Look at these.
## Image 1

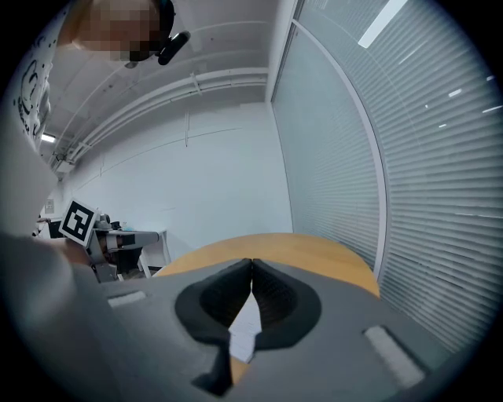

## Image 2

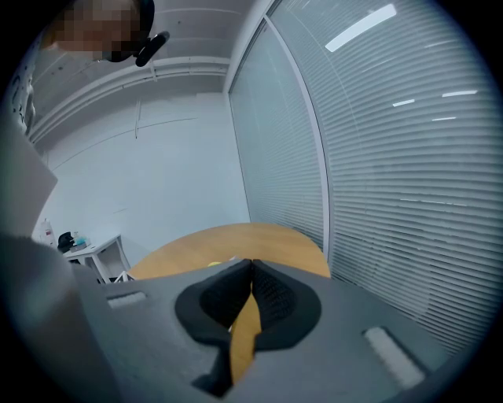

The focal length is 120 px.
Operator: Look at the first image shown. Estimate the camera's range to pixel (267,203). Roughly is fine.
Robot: 1.6 m.
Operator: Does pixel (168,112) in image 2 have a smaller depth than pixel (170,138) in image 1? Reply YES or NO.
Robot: YES.
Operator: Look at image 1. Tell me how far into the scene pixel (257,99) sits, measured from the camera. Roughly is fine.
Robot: 1.7 m.
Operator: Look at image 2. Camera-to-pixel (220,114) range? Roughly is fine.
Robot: 1.5 m.
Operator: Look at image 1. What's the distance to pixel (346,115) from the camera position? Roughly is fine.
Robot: 0.4 m.
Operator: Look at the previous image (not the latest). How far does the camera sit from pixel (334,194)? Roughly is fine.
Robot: 0.6 m.
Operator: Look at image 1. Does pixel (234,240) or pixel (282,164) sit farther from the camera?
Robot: Pixel (282,164).
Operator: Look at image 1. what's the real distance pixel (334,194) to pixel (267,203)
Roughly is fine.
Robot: 1.0 m.
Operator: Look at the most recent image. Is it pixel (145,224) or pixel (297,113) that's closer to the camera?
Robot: Pixel (297,113).
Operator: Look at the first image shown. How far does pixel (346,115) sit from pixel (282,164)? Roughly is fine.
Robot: 1.0 m.
